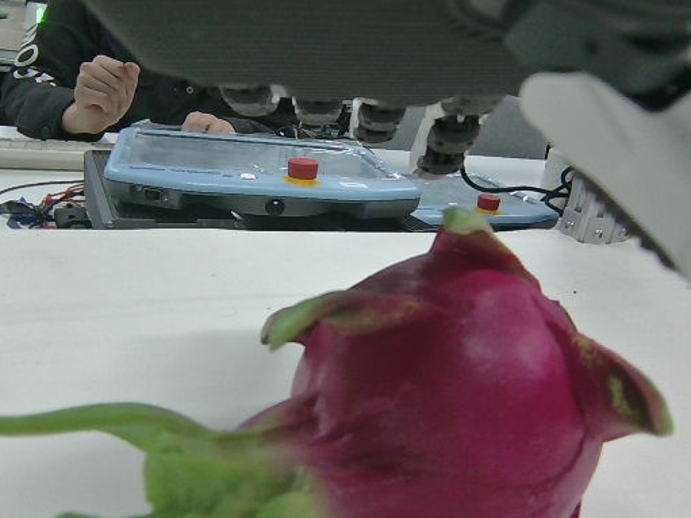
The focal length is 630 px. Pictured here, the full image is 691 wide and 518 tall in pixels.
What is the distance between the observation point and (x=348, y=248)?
479mm

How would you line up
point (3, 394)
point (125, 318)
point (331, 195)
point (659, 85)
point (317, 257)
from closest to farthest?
point (659, 85) < point (3, 394) < point (125, 318) < point (317, 257) < point (331, 195)

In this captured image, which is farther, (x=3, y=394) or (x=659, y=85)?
(x=3, y=394)

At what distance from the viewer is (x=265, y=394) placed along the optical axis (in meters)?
0.289

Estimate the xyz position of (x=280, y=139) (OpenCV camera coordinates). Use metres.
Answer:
(-0.078, -0.143, 0.745)

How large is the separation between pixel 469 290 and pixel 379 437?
1.77 inches

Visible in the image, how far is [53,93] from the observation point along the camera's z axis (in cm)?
95.3

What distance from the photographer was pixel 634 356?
1.274 feet

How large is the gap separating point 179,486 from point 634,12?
0.154 metres

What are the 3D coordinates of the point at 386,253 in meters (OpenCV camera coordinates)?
(0.031, -0.004, 0.482)

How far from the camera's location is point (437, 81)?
9.4 centimetres

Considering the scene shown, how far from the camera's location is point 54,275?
1.196ft

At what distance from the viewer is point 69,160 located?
81.9cm

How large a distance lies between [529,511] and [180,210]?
0.451 metres

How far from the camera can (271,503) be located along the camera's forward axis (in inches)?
6.04

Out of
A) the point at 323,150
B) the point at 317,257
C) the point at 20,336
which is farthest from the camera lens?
the point at 323,150

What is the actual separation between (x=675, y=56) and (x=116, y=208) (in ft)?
1.738

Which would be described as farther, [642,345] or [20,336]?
[642,345]

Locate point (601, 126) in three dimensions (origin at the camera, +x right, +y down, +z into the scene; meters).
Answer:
(0.033, -0.017, 0.082)

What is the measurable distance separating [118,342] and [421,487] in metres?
0.209

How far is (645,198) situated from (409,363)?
8.4cm

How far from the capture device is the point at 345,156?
71.7 centimetres

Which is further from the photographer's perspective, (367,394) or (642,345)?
(642,345)
